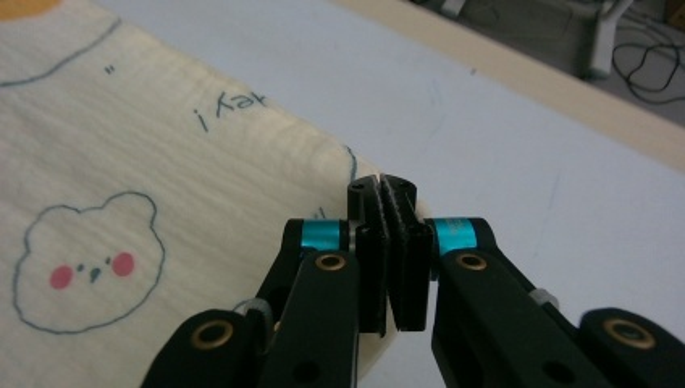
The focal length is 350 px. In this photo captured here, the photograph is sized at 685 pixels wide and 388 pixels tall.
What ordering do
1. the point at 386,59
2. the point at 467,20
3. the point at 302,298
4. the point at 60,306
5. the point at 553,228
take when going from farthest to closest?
1. the point at 467,20
2. the point at 386,59
3. the point at 553,228
4. the point at 60,306
5. the point at 302,298

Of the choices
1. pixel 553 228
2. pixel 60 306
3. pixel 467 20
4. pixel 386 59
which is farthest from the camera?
pixel 467 20

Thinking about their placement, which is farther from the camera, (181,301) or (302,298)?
(181,301)

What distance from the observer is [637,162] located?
20.6cm

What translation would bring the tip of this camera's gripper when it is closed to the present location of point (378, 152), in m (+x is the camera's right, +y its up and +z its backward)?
(0.010, 0.028, -0.073)

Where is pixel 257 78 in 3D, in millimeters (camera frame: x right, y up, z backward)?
(-49, 66, -202)

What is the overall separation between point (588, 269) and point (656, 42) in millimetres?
1917

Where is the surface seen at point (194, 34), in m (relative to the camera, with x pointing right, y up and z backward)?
(-0.091, 0.098, -0.215)

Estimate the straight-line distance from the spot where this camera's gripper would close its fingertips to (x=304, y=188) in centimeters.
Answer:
3.2

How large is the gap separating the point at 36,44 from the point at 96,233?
0.396 ft

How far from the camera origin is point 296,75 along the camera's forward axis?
20.8cm

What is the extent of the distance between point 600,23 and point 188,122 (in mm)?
1760

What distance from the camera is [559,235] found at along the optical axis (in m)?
0.17

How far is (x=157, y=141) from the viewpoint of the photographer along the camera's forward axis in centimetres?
15.2

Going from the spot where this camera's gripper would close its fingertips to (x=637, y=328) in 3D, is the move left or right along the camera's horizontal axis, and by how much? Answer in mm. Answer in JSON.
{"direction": "right", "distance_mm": 36}

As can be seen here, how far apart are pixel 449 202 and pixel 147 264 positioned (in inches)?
5.45

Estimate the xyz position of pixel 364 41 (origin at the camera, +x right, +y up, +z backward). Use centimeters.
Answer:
(1.5, 10.1, -23.2)

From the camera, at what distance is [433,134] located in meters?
0.20

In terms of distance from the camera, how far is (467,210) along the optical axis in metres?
0.17

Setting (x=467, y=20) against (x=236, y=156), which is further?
(x=467, y=20)

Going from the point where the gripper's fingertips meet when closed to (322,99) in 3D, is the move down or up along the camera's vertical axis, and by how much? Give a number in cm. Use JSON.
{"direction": "up", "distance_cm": 6.0}

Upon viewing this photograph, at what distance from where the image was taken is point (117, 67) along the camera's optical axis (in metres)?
0.18

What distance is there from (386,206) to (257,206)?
2.34 inches

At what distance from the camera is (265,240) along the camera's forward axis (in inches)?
5.27

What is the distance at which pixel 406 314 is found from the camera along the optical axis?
3.16 inches

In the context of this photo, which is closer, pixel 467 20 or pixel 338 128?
pixel 338 128

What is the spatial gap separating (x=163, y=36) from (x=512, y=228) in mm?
226
